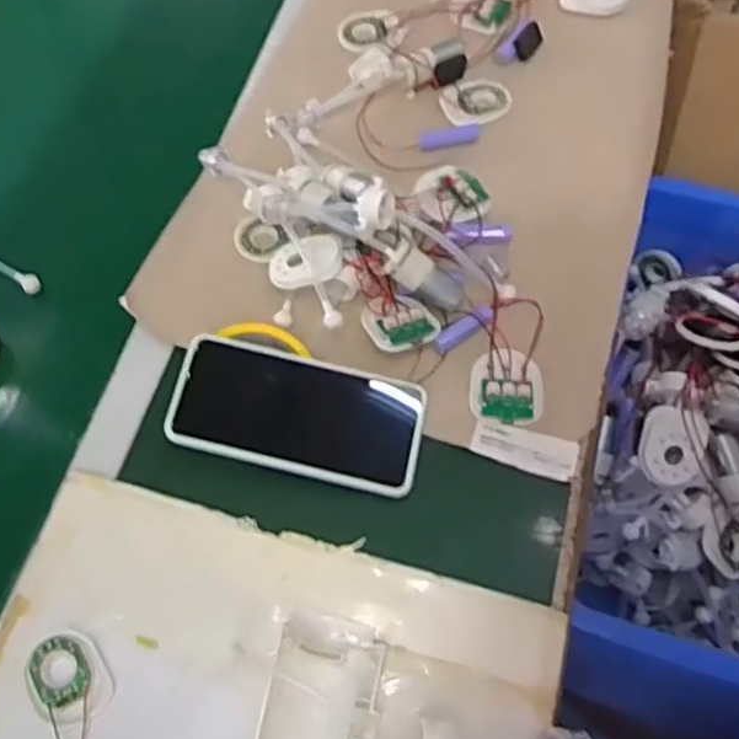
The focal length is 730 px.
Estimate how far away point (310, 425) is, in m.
0.496
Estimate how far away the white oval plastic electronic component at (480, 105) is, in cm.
63.5
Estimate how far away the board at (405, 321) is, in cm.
53.8
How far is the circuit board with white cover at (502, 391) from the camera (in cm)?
51.6
